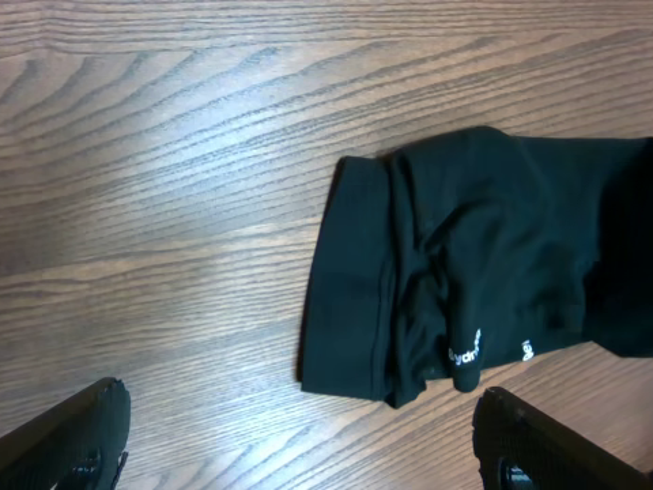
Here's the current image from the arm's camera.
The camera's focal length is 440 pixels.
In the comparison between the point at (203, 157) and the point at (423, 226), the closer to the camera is the point at (203, 157).
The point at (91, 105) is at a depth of 10 in.
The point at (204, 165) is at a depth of 11 in.
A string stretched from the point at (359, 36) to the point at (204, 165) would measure 6 in.
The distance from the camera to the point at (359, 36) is 13 in.
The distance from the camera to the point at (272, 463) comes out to 14 in.
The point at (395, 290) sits 14 in from the camera.
